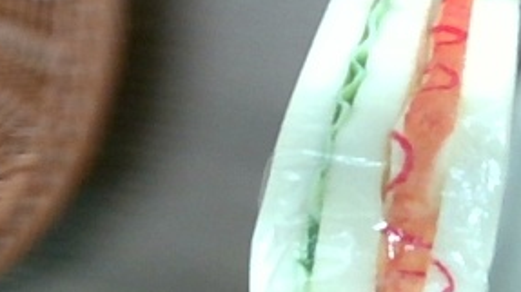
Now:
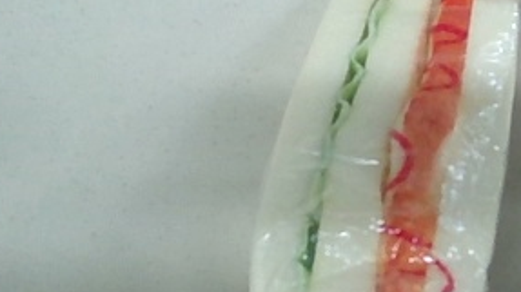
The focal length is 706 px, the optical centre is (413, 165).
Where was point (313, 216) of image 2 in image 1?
moved
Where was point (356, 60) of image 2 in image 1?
moved
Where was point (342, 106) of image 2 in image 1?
moved
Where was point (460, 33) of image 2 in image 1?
moved
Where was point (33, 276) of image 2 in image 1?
out of view
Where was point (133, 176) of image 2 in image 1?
out of view
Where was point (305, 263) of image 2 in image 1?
moved
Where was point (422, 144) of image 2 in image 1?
moved
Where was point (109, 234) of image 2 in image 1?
out of view
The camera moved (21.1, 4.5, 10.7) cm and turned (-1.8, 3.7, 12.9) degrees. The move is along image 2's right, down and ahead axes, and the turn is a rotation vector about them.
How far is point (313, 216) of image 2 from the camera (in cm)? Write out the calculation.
Match in image 1: it moved, so can't triangulate
Estimated depth ≈ 13.1 cm
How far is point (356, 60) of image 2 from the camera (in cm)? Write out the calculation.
Match in image 1: it moved, so can't triangulate
Estimated depth ≈ 15.1 cm
